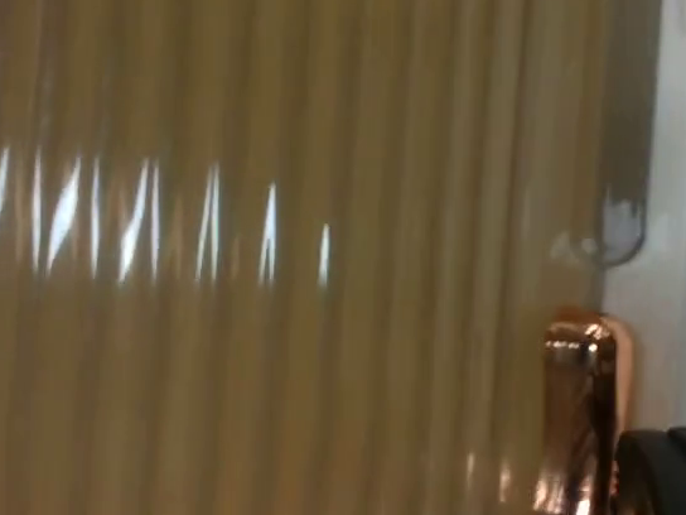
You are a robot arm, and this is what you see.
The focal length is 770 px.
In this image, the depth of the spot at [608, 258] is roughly 0.155 m.
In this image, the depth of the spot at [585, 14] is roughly 0.158 m.
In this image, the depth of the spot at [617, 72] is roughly 0.157 m.
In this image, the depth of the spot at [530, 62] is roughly 0.155 m.
